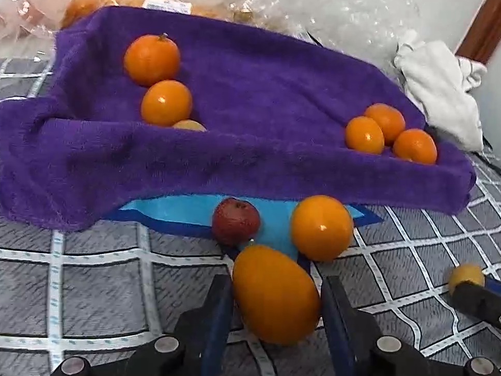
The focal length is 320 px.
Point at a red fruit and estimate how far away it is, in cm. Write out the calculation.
Position in the image: (236, 221)
Edges: (212, 216), (258, 228)
Size in the image = √((258 - 212)² + (228 - 216)²) = 48 px
True size ≈ 2.3 cm
Distance from the camera = focal length × true size / size in the image = 320 × 2.3 / 48 = 15.3 cm
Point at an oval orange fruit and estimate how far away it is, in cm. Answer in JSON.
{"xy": [280, 305], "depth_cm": 10.9}
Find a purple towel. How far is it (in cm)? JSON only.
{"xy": [274, 100], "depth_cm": 26.8}
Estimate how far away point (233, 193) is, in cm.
17.1
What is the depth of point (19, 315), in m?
0.088
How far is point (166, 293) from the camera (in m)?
0.125
